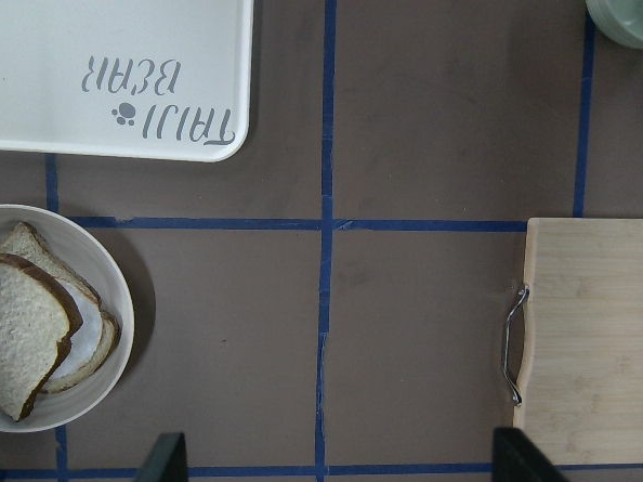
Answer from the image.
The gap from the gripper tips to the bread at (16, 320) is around 38.0 centimeters.
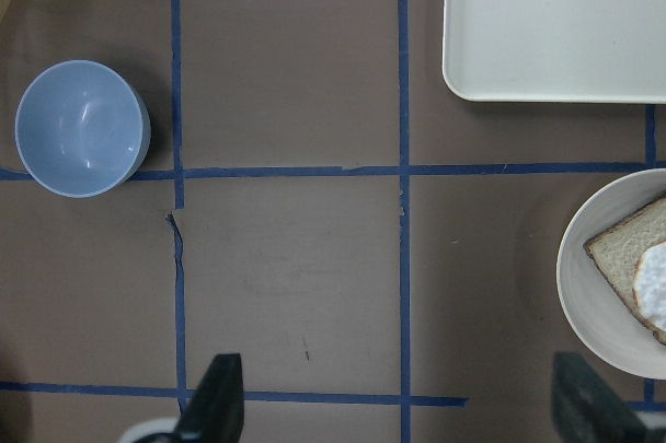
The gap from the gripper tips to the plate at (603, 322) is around 42.1 centimeters.
